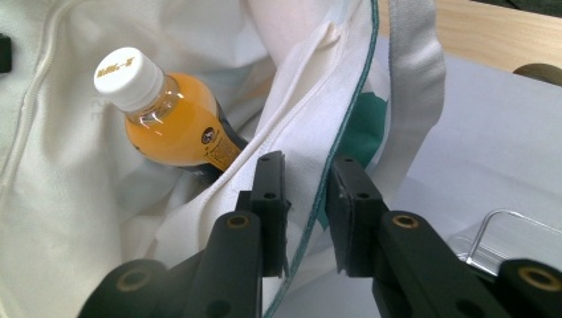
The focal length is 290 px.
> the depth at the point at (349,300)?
around 22.2 centimeters
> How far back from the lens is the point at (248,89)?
around 27.7 centimeters
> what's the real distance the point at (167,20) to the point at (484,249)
around 28.3 centimeters
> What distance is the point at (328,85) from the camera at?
around 12.2 centimeters
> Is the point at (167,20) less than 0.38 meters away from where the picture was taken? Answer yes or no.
yes
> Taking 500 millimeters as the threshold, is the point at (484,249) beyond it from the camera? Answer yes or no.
no
